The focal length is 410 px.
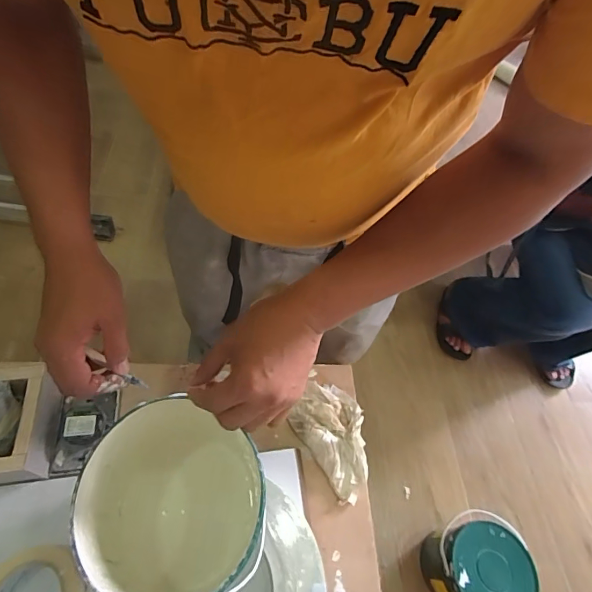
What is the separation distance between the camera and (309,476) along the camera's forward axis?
65.2 centimetres

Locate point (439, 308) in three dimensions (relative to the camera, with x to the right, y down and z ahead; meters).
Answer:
(0.483, 0.029, 1.441)

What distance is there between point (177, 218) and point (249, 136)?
0.298m

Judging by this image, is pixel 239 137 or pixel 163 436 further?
pixel 163 436

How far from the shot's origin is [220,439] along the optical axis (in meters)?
0.584

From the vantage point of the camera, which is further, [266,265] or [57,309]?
[266,265]

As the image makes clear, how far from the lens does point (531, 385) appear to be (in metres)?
1.380

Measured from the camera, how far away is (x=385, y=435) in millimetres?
1238

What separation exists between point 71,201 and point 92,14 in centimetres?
17.9

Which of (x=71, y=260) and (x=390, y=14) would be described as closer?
(x=390, y=14)

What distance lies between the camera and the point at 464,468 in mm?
1223

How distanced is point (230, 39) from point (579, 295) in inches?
39.63

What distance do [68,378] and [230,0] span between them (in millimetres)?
333

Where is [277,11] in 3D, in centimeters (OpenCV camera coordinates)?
(-1.1, -15.6, 20.8)

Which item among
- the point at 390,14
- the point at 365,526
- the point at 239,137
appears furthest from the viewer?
the point at 365,526

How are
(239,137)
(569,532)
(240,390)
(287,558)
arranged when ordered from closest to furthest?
(239,137) < (240,390) < (287,558) < (569,532)

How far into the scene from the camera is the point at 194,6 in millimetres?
212

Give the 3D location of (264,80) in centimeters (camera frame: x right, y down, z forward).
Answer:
(-2.2, -14.8, 26.3)

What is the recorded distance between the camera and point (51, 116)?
33.9cm

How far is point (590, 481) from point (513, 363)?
35.5 cm

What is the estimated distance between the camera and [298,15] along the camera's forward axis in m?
0.207

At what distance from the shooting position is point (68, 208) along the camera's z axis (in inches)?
14.18

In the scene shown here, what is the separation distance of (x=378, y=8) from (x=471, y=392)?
1.321 m
